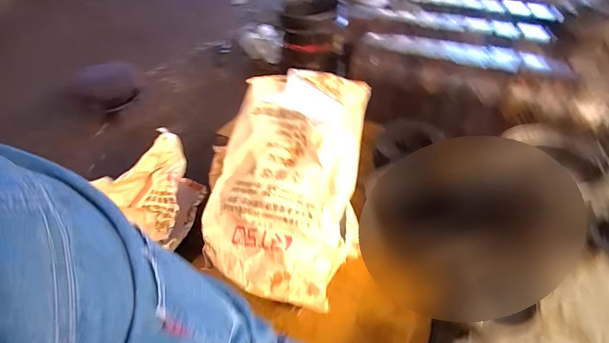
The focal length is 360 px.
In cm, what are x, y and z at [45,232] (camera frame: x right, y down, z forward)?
(-12.8, 3.0, 17.7)

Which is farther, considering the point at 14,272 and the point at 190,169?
the point at 190,169

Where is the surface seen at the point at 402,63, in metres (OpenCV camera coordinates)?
(0.349, -0.381, 1.265)

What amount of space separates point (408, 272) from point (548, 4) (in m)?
1.363

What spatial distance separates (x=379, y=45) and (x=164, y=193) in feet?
2.902

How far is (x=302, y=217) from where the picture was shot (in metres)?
0.803

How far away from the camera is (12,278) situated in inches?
6.45

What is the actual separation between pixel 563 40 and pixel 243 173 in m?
1.287

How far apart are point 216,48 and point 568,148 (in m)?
1.679

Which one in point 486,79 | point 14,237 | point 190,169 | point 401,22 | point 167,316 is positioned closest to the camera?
point 14,237

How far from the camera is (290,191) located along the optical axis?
0.830 metres

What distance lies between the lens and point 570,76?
1154mm

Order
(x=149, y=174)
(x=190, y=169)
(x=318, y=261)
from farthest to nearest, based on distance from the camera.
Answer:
(x=190, y=169) → (x=149, y=174) → (x=318, y=261)

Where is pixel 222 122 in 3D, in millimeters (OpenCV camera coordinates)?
(-323, -193, 1411)

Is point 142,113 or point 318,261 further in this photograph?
point 142,113

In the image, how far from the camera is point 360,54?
1303 millimetres

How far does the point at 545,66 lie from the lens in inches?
46.34

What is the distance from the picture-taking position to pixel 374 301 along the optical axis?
0.908 m

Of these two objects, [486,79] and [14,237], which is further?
[486,79]

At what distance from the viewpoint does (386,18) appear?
4.825 ft

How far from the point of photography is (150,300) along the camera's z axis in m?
0.216

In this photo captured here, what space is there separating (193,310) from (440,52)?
47.82 inches

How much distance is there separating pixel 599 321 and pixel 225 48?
188.6cm
